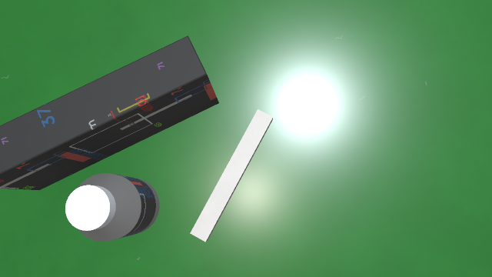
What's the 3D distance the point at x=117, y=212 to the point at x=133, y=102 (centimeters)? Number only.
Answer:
7.7
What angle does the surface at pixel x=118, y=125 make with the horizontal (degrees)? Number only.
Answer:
90
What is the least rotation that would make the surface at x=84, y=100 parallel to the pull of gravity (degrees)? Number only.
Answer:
90
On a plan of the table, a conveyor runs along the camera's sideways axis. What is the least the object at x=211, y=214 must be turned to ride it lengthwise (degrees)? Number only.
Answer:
62
